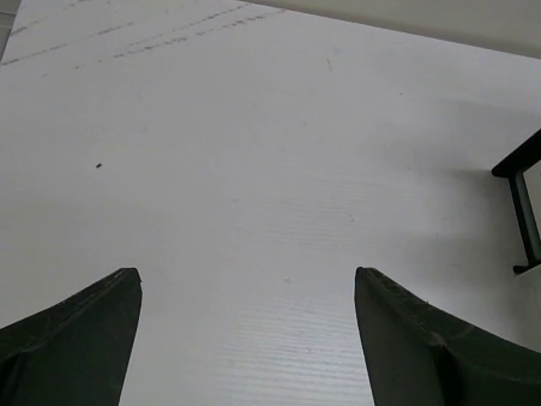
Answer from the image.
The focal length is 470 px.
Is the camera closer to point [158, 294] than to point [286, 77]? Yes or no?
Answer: Yes
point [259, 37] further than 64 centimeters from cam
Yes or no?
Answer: No
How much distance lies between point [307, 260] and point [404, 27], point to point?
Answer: ~31.0 centimeters
